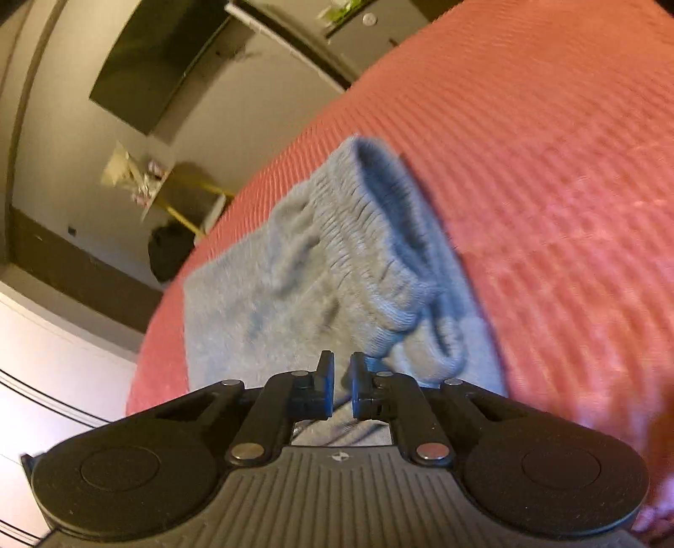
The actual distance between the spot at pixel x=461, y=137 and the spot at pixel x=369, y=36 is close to 1253 mm.
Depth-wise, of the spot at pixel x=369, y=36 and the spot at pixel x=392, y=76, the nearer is the spot at pixel x=392, y=76.
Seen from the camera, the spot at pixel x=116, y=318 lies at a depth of 2493 mm.
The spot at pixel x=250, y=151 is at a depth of 1879 mm.
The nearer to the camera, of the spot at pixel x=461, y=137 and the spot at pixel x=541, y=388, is the spot at pixel x=541, y=388.
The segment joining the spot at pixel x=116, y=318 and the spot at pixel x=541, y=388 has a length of 3303 mm.
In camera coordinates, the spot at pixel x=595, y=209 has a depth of 145 mm.
